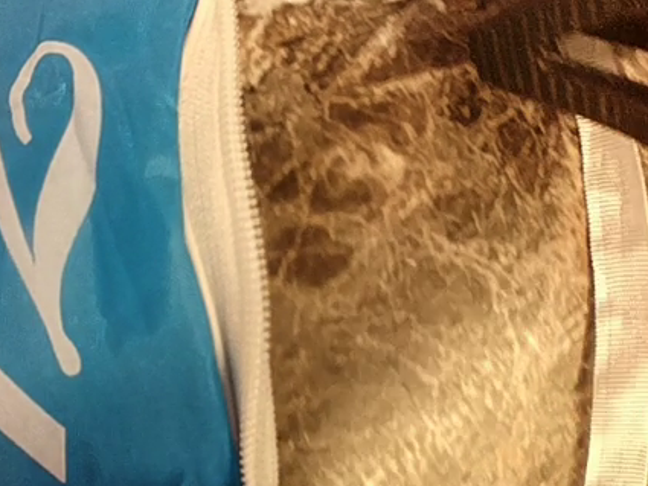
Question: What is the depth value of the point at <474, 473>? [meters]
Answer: 0.125 m.

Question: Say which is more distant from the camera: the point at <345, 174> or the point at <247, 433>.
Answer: The point at <345, 174>.

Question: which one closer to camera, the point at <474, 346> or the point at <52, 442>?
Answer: The point at <52, 442>.

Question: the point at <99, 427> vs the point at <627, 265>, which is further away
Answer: The point at <627, 265>.

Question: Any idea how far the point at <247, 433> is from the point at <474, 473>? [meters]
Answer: 0.073 m.

